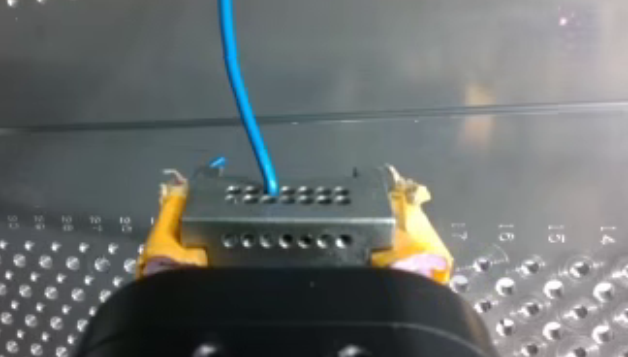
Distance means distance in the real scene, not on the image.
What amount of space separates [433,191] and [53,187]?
235 millimetres

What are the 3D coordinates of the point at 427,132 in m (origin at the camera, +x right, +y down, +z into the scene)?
(0.055, -0.022, 0.287)

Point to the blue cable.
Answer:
(239, 78)

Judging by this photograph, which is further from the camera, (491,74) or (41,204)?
(41,204)

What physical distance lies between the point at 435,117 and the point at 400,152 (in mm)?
24

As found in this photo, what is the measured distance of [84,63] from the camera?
0.336 m

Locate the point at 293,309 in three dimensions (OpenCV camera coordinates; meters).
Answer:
(-0.003, 0.018, 0.082)

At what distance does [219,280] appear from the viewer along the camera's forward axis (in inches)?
3.46

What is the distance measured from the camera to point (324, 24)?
0.952 feet

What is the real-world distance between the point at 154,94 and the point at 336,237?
0.781 ft

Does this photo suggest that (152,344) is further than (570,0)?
No

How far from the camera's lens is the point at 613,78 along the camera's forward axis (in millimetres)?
258

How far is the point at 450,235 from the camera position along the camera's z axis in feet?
0.965

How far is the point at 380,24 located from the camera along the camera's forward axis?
0.926ft

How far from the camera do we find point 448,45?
10.83 inches

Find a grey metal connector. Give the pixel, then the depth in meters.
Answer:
(283, 214), 0.117 meters

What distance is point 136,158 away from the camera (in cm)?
34.0

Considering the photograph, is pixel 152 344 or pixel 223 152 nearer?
pixel 152 344

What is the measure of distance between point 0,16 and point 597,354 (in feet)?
1.236
